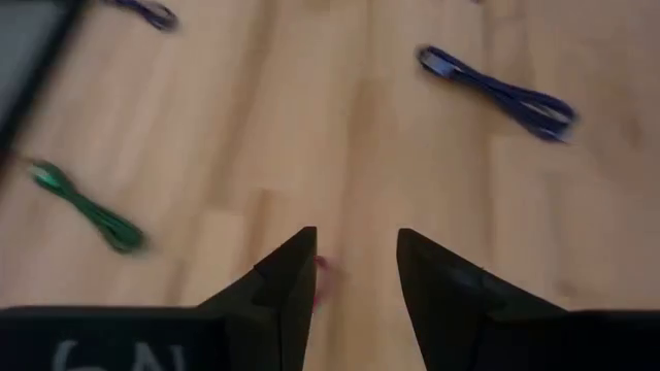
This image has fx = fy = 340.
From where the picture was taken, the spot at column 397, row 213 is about 31 centimeters away.
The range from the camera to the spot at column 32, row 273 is 32 centimeters.
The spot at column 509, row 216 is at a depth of 30 centimeters.
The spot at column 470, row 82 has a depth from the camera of 35 centimeters.
